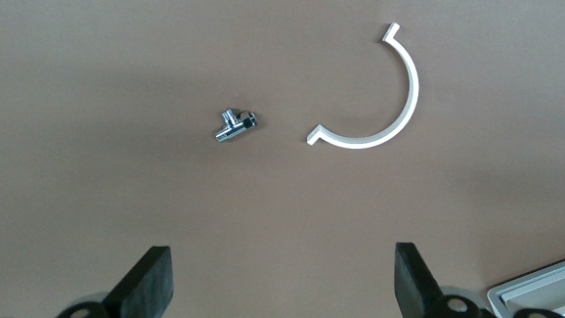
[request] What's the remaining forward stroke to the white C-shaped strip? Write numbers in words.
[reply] Thirty-five centimetres
